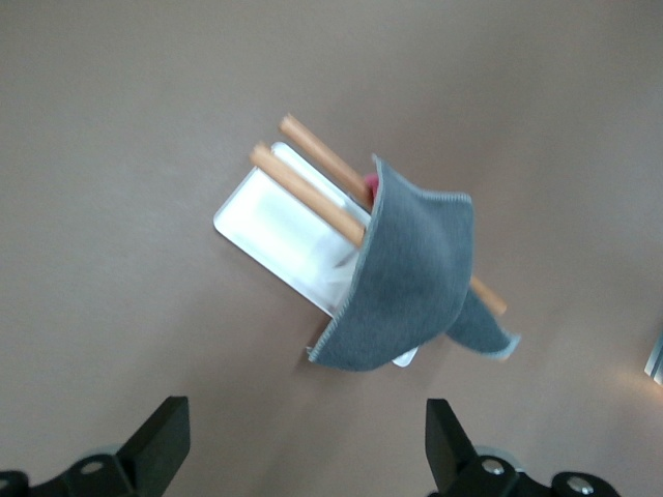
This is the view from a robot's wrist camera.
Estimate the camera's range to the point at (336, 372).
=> Depth: 38.5 centimetres.
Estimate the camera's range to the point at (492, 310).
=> Depth: 33.6 centimetres.
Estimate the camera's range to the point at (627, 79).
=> Depth: 57.2 centimetres.
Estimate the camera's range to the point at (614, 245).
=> Depth: 53.3 centimetres.
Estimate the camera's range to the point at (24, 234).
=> Depth: 30.9 centimetres.
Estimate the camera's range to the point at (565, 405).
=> Depth: 48.0 centimetres.
